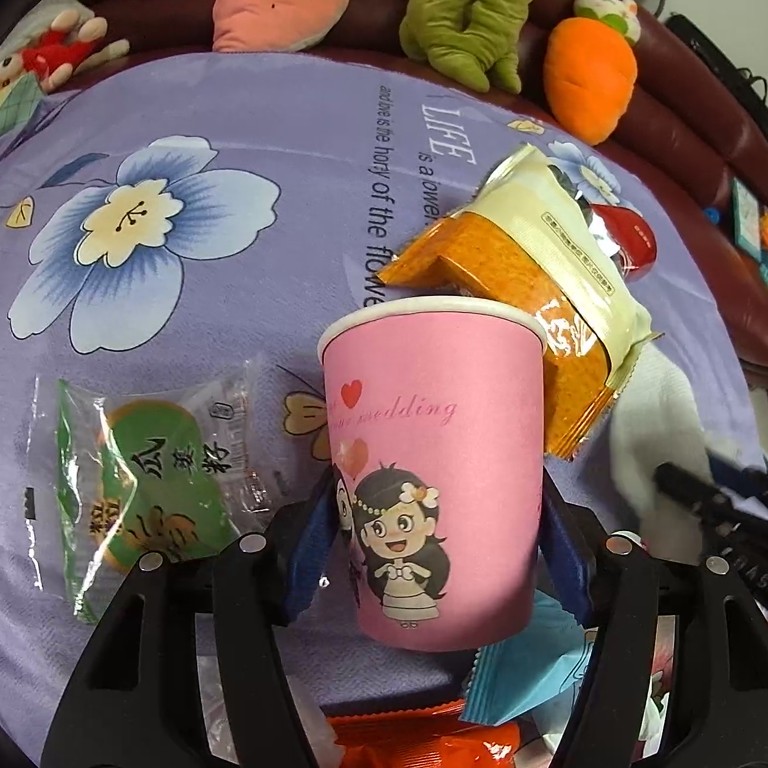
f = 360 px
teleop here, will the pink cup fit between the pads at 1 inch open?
No
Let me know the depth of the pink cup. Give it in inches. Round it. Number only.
3
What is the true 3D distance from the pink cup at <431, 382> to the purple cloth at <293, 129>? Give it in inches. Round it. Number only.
9
